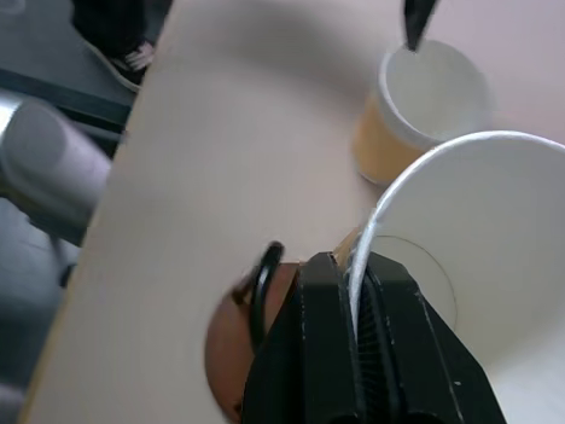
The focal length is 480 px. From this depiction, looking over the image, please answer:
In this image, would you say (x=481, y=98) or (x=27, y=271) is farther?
(x=27, y=271)

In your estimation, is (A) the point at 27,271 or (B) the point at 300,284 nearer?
(B) the point at 300,284

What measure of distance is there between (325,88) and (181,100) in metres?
0.108

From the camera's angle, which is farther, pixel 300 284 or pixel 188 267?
pixel 188 267

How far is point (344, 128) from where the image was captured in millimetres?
354

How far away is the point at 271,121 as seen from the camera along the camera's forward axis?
343mm

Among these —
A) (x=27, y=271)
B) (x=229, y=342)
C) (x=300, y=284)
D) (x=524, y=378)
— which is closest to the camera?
(x=300, y=284)

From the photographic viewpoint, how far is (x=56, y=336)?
10.53 inches

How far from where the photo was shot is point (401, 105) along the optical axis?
28.8 centimetres

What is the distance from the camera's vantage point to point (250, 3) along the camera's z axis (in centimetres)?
37.6

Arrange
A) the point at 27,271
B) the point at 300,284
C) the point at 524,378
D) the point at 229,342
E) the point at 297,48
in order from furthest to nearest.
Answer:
the point at 27,271
the point at 297,48
the point at 229,342
the point at 524,378
the point at 300,284

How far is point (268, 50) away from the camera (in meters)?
0.364

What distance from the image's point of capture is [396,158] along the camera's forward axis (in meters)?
0.301

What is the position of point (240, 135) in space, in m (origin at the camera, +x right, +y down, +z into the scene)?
(-0.029, -0.053, 0.334)

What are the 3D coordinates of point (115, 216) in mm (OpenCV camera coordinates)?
(-103, 3, 296)

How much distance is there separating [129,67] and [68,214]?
0.764 metres

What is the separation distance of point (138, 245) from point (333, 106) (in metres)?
0.174

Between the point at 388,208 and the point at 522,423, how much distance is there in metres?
0.068

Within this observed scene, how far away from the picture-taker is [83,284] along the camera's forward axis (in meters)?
0.279

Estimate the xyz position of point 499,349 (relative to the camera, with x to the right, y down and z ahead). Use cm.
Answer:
(6.1, 3.9, 13.3)

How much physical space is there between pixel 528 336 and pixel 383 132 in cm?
18.1

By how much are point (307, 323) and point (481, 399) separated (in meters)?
0.024

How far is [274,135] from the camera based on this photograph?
0.339m
